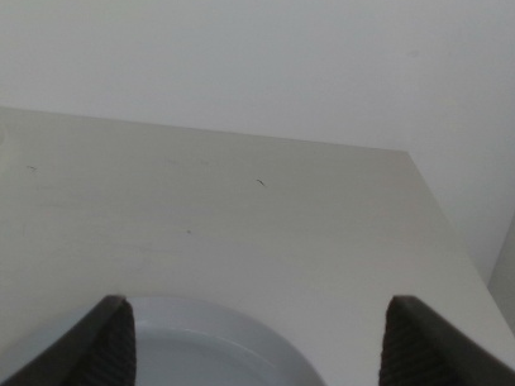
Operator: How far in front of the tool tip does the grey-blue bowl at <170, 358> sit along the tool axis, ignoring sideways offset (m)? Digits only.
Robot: 0.172
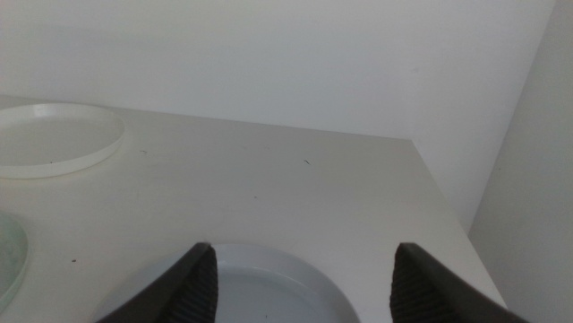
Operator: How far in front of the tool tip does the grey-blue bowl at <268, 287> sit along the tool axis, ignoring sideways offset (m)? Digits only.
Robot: 0.176
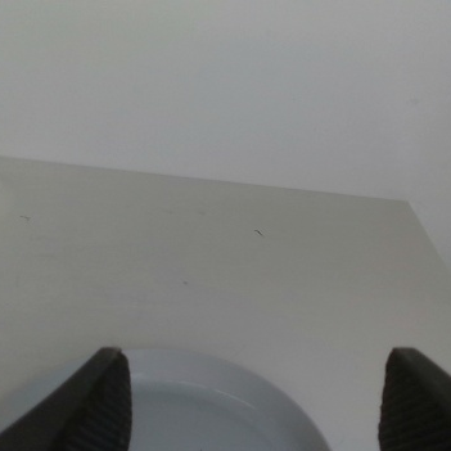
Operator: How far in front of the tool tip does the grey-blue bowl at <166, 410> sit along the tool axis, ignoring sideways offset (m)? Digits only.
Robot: 0.173
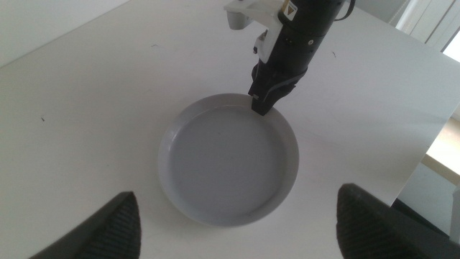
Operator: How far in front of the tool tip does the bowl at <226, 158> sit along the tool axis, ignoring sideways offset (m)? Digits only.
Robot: 0.325
